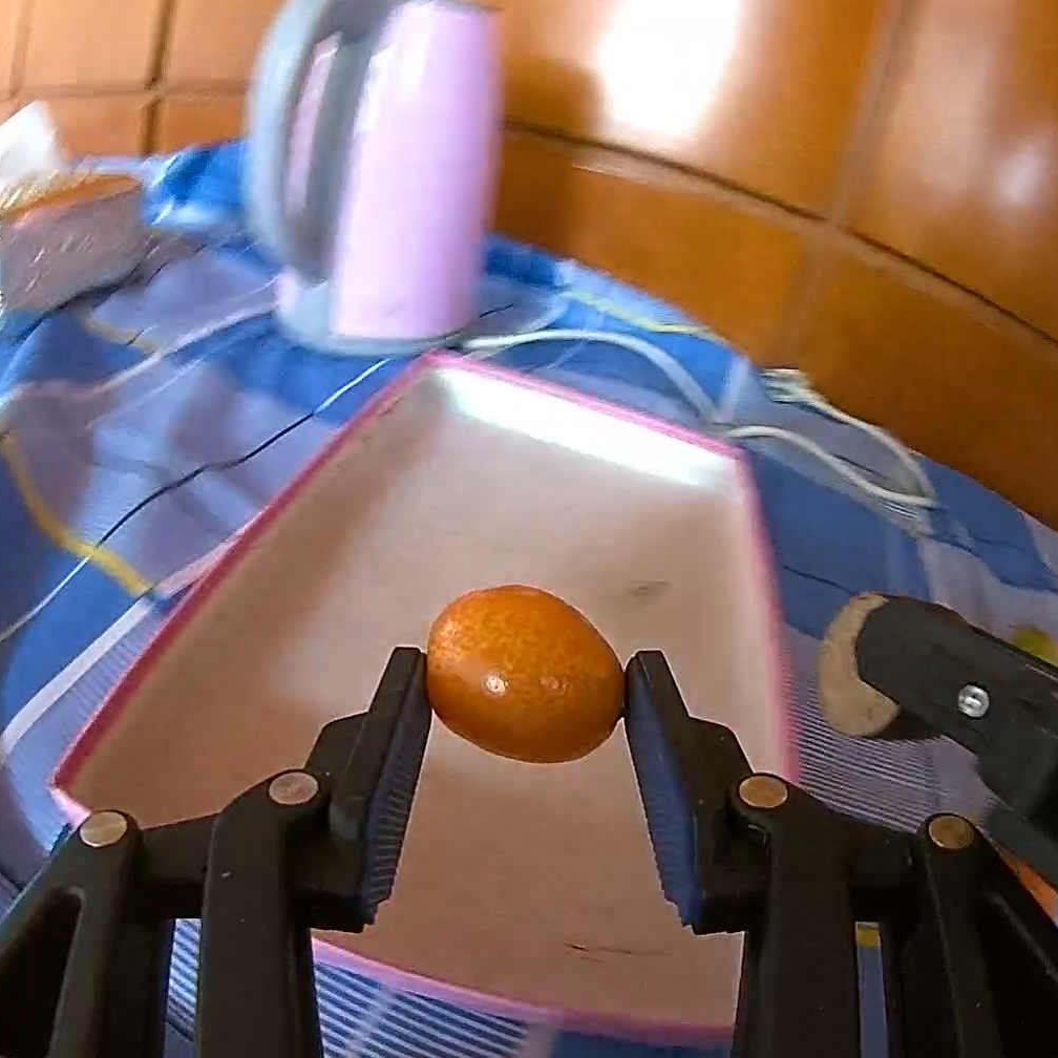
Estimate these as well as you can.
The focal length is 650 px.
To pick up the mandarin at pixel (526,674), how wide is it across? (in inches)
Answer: My estimate is 1.5 inches.
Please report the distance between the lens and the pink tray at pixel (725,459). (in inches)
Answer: Looks like 13.5 inches.
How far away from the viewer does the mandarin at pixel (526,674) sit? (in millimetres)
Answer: Looks like 110 millimetres.
